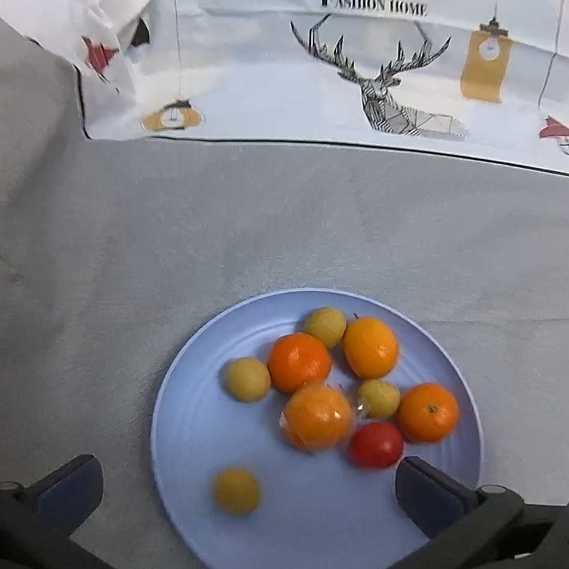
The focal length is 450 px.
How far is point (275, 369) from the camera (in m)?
0.266
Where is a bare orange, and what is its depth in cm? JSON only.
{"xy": [298, 361], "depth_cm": 26.2}
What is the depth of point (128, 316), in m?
0.303
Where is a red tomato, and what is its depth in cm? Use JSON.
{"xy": [376, 444], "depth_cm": 24.1}
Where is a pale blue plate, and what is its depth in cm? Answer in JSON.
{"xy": [181, 441], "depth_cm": 25.2}
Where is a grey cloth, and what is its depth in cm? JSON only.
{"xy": [23, 286], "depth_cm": 25.4}
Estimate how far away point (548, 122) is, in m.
0.435
